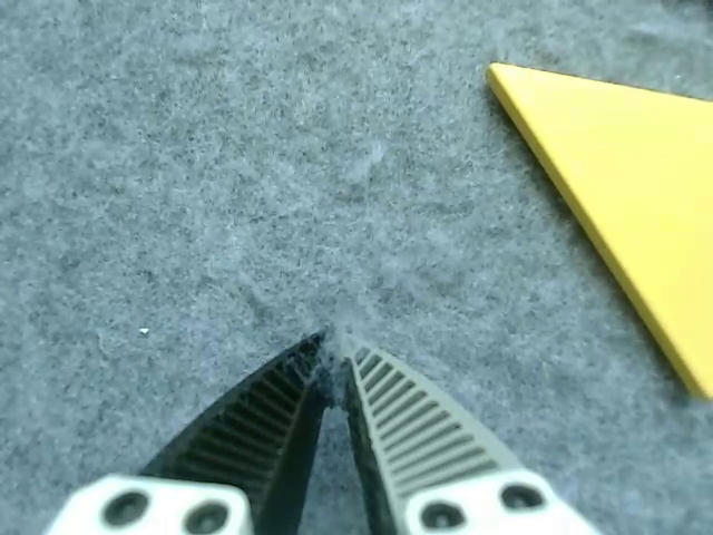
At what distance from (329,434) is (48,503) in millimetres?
94

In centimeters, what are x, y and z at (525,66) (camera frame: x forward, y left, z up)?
(13.6, -4.5, 5.5)

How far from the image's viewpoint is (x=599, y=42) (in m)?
0.13

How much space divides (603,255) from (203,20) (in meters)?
0.13

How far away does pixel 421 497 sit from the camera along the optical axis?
0.07 metres

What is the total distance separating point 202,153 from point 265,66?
1.26 inches

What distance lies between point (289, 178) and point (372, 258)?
0.03 m

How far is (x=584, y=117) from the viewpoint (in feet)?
0.41

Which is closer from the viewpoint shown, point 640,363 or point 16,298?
point 640,363

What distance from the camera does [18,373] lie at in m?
0.16

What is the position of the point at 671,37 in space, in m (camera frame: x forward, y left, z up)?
(0.130, -0.082, 0.061)

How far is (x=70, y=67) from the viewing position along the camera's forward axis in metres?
0.16

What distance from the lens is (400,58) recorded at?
0.14m

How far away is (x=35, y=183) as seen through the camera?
16.2 centimetres

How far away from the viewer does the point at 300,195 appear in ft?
0.47

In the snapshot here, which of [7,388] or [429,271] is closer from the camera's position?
[429,271]

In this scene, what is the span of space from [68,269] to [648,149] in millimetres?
167

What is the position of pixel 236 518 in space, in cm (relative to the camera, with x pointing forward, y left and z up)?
(7.0, 1.7, -3.4)

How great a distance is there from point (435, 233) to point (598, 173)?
42 mm

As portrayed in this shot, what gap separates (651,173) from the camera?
0.395ft
